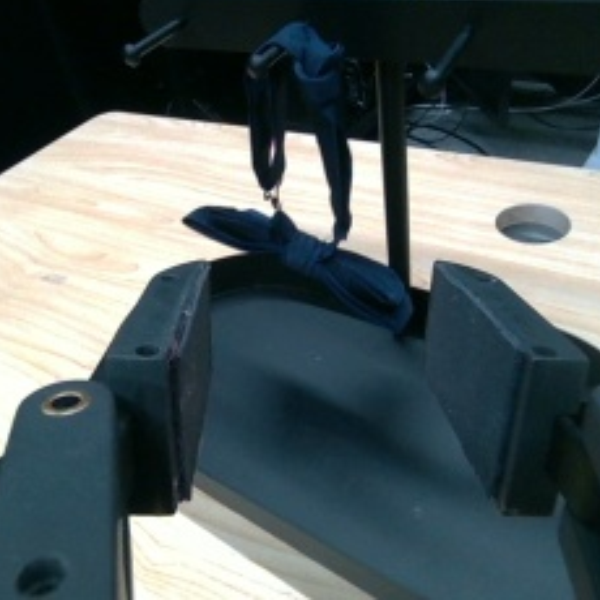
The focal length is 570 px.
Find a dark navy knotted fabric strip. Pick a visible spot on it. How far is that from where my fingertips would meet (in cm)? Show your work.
Where the fingertips would meet: pixel (317, 319), depth ≈ 11.2 cm
Dark navy knotted fabric strip: pixel (361, 280), depth ≈ 26.4 cm
Ahead = object depth − fingertip depth = 26.4 − 11.2 = 15.2 cm
Right of the fingertips ≈ 3.2 cm
Down from the fingertips ≈ -0.9 cm
Total distance = √(ahead² + right² + down²) = √(15.2² + 3.2² + (-0.9)²) = 15.6 cm
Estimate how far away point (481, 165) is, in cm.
47.0
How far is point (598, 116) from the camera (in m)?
1.66
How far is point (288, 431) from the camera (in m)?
0.30
